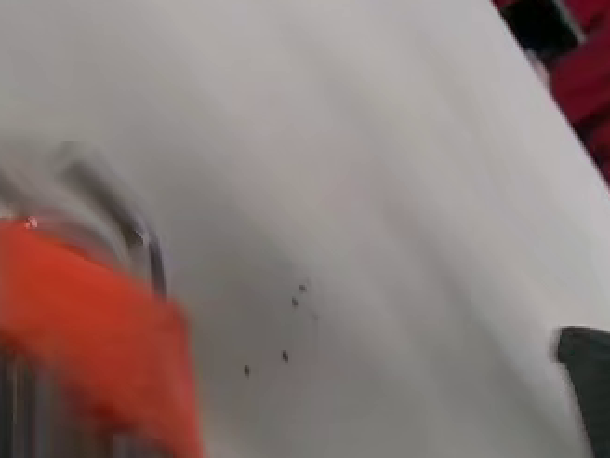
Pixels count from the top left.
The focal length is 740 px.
**i need the depth for the surface at (x=142, y=26)**
168 millimeters

**The surface at (x=566, y=336) — depth?**
107 millimeters

**The surface at (x=198, y=92) — depth?**
174 millimeters

**the depth at the surface at (x=434, y=440)?**
179 millimeters

**what depth is the surface at (x=577, y=347) at**
102 millimeters

**What distance is the surface at (x=101, y=25) from the camera at?**
155 millimeters

**The surface at (x=147, y=134) from the surface at (x=577, y=347), distance?**
90 millimeters

**Estimate the camera's range to the surface at (x=147, y=134).**
148 millimeters

